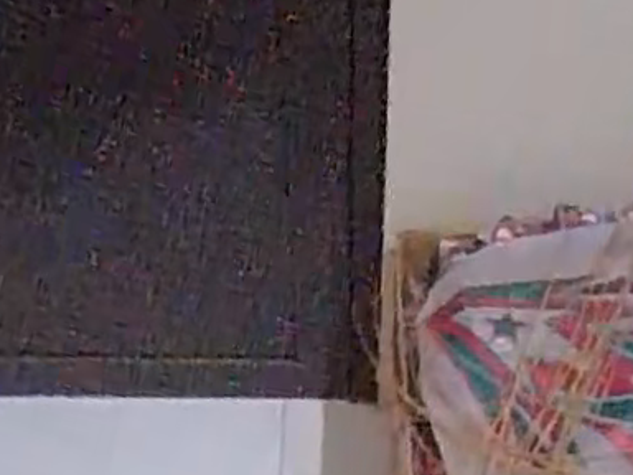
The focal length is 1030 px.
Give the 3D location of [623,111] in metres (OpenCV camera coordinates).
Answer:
(0.426, -0.174, 1.393)

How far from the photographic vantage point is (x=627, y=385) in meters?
1.135

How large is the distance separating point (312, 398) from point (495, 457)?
643 millimetres

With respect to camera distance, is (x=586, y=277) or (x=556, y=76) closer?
(x=586, y=277)

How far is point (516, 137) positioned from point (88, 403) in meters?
0.843

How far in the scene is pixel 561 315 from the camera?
47.59 inches

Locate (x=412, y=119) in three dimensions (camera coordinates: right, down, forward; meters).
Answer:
(0.149, -0.182, 1.577)

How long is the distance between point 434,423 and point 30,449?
2.887ft

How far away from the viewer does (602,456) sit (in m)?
1.082

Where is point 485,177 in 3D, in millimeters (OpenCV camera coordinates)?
(263, -93, 1585)

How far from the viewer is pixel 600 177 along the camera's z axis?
1469 millimetres

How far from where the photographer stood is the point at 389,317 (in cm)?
153.5

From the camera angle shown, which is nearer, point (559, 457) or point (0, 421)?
point (559, 457)

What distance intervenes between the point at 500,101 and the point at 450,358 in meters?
0.441

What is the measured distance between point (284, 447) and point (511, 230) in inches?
22.42

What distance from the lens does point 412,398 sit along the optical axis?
3.822 feet

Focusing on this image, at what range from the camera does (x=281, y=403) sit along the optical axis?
5.689 ft

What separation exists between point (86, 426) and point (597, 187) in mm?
924

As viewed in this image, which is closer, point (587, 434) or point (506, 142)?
point (587, 434)

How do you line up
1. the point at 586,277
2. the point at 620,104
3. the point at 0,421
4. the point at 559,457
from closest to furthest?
the point at 559,457 → the point at 586,277 → the point at 620,104 → the point at 0,421

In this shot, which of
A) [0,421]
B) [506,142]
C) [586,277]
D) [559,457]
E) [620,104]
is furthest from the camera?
[0,421]

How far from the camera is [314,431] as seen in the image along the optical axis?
65.71 inches

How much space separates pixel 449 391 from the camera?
116.4 cm
